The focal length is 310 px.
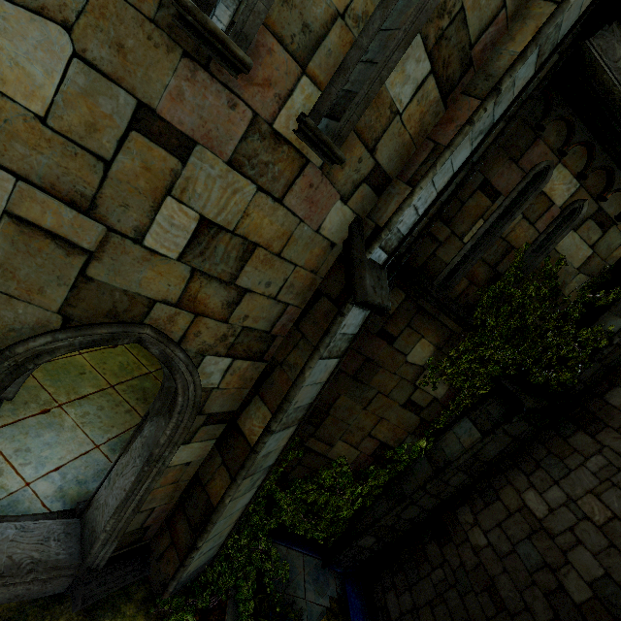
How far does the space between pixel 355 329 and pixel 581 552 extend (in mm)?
4442

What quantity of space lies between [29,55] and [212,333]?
7.62ft

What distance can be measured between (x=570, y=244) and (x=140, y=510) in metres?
7.96

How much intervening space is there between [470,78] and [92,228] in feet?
12.5

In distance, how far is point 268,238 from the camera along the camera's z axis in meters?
2.96

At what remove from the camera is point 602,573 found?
4066 mm

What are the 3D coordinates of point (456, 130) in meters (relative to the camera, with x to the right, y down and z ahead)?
(1.49, -1.84, 3.18)

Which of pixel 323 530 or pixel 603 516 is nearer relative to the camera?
pixel 603 516

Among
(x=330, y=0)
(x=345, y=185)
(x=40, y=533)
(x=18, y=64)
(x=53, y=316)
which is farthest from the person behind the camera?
(x=40, y=533)

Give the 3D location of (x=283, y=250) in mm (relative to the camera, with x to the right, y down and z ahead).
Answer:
(-271, -606, 3152)

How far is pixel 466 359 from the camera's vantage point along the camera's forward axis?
582 centimetres

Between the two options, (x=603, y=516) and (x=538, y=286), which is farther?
(x=538, y=286)

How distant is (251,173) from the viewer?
258 centimetres

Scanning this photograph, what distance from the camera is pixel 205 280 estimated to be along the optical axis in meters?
2.87

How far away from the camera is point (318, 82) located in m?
2.43

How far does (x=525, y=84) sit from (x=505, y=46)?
548 mm

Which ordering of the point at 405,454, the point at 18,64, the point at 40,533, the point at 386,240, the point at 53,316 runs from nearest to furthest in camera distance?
the point at 18,64
the point at 53,316
the point at 386,240
the point at 40,533
the point at 405,454

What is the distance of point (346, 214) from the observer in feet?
11.2

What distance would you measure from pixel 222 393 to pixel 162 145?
2.74m

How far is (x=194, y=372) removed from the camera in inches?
127

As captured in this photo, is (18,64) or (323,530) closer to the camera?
(18,64)

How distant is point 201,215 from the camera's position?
8.43 ft

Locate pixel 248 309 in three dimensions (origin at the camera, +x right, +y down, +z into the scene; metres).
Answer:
(-0.66, -0.02, 3.32)
